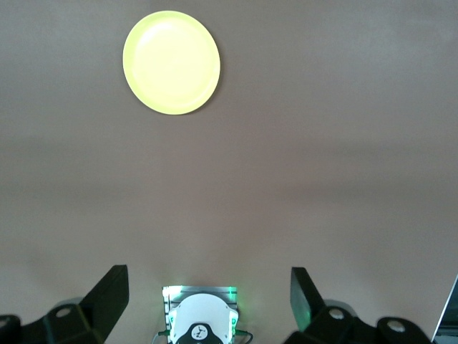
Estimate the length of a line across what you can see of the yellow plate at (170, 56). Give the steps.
Real size ≈ 18.5 cm
Edges: (123, 62), (220, 62)
Size in pixels = 220 - 123 = 97 px
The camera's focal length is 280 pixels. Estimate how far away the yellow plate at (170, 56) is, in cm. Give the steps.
Depth = focal length × real size / size in pixels = 280 × 18.5 / 97 = 53.4 cm
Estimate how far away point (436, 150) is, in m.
0.60
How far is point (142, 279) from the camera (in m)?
0.72
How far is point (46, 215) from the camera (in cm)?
65.3
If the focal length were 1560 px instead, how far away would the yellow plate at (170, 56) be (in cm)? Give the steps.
Depth = focal length × real size / size in pixels = 1560 × 18.5 / 97 = 297.5 cm
